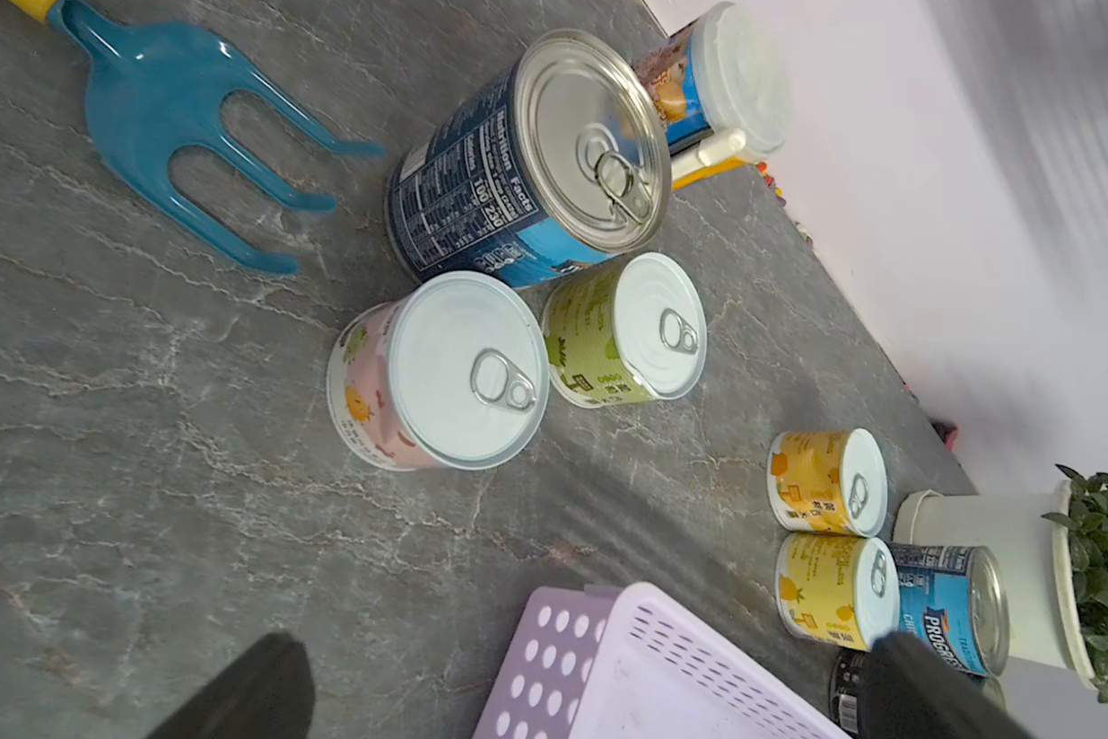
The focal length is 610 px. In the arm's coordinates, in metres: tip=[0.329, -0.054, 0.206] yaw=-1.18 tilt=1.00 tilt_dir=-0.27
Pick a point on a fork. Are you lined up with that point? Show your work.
Fork: pixel (194, 135)
Where the gripper would land if it went straight down: (230, 564)
Gap right in the image: about -0.036 m
Gap up in the image: about 0.154 m
Image right, in the arm's axes = (cos(yaw), sin(yaw)) = (cos(-1.18), sin(-1.18)) = (0.381, -0.925)
Image up, in the arm's axes = (-sin(yaw), cos(yaw)) = (0.925, 0.381)
Move = gap right * image right + gap up * image up = -0.036 * (0.381, -0.925) + 0.154 * (0.925, 0.381) = (0.129, 0.092) m
Target = tip + move = (0.329, -0.054) + (0.129, 0.092) = (0.458, 0.038) m
Length of the move = sqrt(0.129^2 + 0.092^2) = 0.158 m
Lined up (within 0.02 m)? 0.158 >= 0.02, so no
